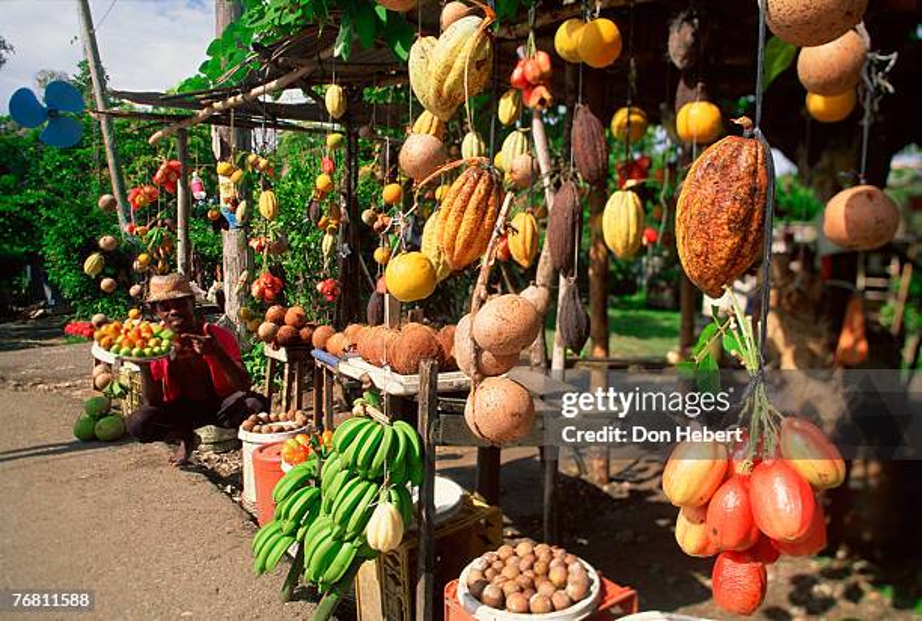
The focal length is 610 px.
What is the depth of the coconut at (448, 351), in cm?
344.3
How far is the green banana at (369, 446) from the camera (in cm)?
254.4
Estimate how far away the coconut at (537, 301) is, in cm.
299.4
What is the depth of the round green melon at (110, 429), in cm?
609.4
